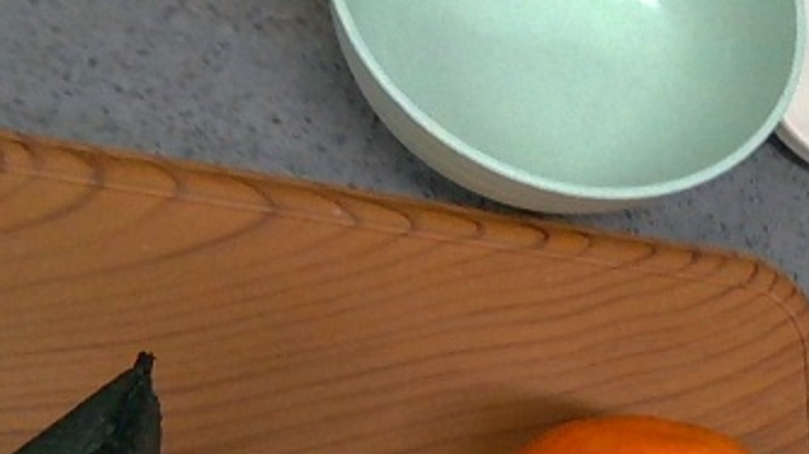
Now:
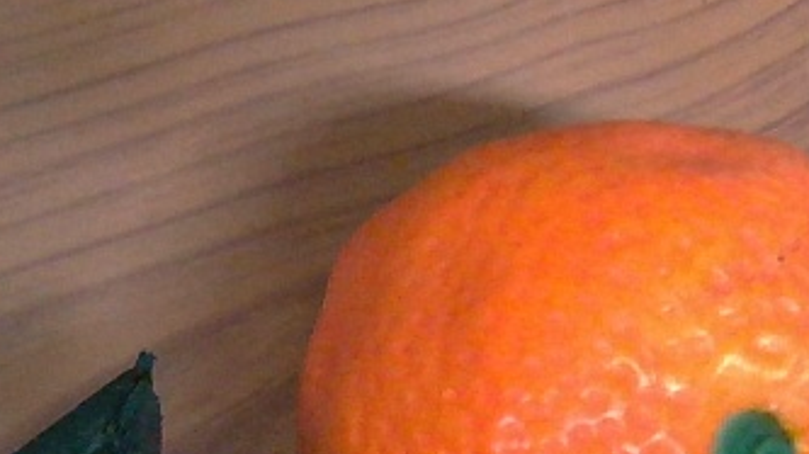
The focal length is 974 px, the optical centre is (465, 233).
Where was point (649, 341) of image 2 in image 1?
out of view
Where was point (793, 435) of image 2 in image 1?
out of view
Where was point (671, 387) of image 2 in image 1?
out of view
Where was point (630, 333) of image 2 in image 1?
out of view
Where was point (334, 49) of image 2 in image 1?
[483, 367]
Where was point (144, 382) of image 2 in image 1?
on the gripper
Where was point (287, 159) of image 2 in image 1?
[453, 428]
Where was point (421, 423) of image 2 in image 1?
out of view
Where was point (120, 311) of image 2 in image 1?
out of view
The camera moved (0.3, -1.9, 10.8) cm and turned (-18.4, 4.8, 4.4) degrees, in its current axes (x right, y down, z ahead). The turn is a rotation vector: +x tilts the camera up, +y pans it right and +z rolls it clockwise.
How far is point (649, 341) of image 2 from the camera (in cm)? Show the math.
In image 1: out of view, so can't triangulate
Depth by eye ≈ 8.4 cm
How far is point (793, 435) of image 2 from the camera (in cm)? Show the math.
In image 1: out of view, so can't triangulate
Depth by eye ≈ 8.6 cm
